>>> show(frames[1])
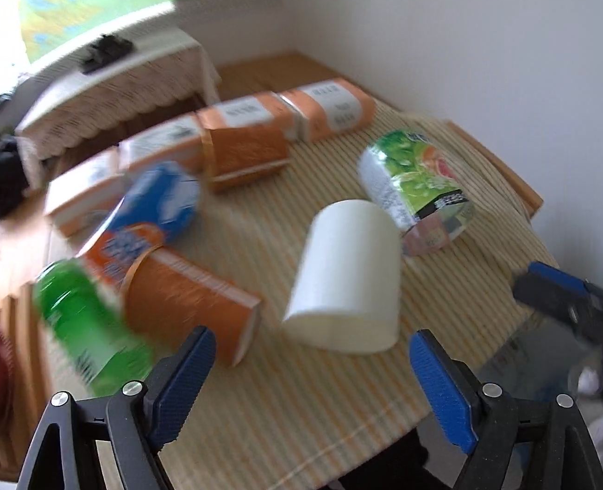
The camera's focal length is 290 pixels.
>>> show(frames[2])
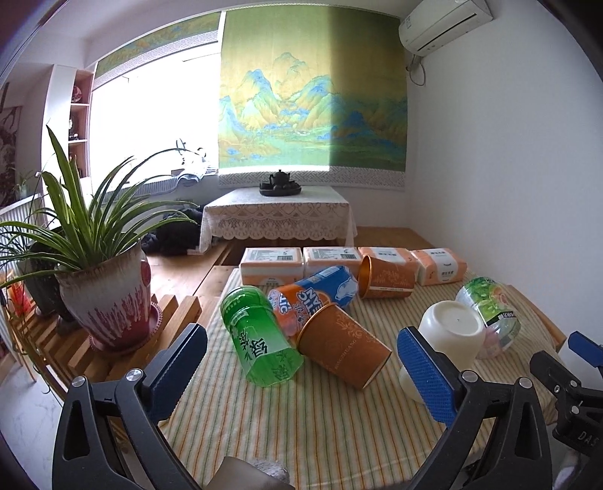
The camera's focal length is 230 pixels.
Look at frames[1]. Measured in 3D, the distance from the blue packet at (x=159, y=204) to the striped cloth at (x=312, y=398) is 8.0 inches.
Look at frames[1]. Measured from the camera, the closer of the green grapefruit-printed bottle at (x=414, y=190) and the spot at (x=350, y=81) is the green grapefruit-printed bottle at (x=414, y=190).
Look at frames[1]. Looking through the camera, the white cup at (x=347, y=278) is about 6.6 inches away.
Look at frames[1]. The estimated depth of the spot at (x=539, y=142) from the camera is 23.6 inches.
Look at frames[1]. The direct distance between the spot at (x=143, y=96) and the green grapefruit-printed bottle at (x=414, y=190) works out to 37.0 inches.
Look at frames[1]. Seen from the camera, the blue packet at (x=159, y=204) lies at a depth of 9.0 inches.
